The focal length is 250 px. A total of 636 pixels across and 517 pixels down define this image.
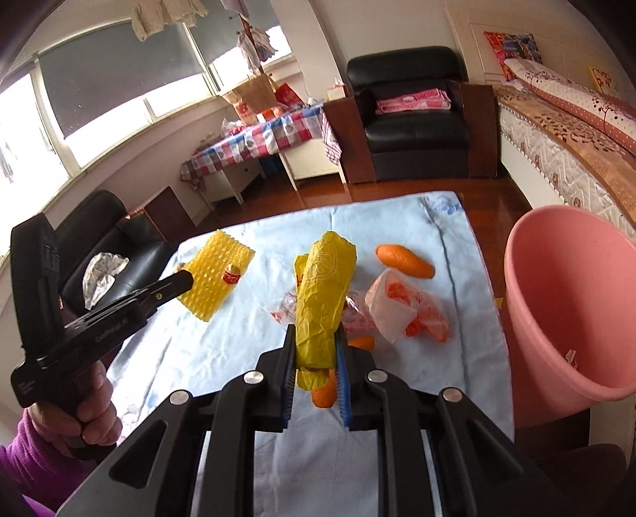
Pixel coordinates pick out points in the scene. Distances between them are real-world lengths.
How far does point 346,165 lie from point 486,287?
52.00 inches

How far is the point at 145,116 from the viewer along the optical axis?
1.32 meters

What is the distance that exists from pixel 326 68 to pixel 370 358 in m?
2.02

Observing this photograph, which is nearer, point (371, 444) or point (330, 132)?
point (371, 444)

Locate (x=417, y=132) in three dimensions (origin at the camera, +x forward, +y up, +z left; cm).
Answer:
(103.5, 70.5, -51.6)

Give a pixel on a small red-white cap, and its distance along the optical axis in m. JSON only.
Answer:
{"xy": [231, 275], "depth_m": 0.203}

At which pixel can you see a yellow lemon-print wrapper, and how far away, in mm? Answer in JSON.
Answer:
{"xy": [324, 294], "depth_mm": 125}

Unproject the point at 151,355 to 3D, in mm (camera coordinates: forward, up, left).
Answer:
(283, -124, 240)

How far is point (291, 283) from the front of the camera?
0.955 feet

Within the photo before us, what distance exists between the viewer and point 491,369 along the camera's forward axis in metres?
0.14

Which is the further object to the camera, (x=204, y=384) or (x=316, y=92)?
(x=316, y=92)

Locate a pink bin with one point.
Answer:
(565, 314)

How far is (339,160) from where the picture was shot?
1.34 metres

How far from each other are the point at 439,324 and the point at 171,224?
1.16 meters

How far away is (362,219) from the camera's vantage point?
12.39 inches

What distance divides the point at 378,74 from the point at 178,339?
70.92 inches

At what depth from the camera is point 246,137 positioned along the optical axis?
137.8 centimetres

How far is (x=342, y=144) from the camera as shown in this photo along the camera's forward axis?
1.25 m

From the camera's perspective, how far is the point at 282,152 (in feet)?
4.82

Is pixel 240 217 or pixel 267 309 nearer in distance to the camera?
pixel 267 309
